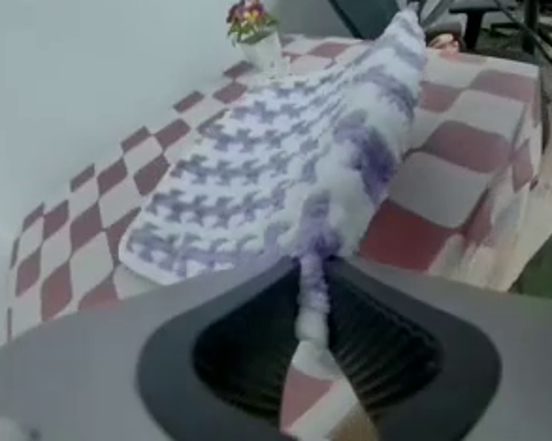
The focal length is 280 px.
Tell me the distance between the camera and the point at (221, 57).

roughly 24.9 in

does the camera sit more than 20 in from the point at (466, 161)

no

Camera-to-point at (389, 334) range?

roughly 3.1 in

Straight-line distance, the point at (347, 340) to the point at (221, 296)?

roughly 2.0 in

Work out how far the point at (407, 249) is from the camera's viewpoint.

roughly 9.5 in

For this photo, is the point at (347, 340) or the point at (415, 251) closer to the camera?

the point at (347, 340)

